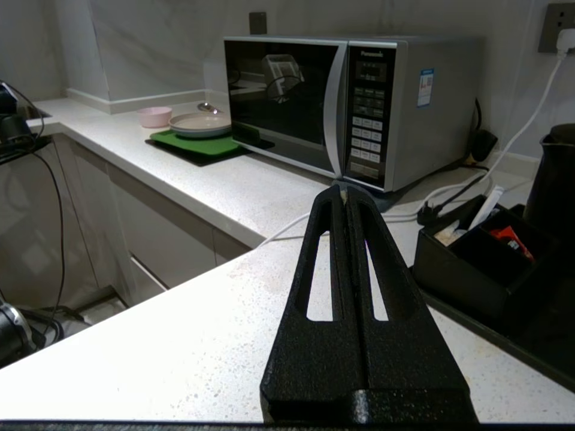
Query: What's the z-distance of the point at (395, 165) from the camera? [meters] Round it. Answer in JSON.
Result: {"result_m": 0.7}
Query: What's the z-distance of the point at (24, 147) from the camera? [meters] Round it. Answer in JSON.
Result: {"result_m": 1.2}
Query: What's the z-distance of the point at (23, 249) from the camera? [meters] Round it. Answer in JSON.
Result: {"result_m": 1.4}
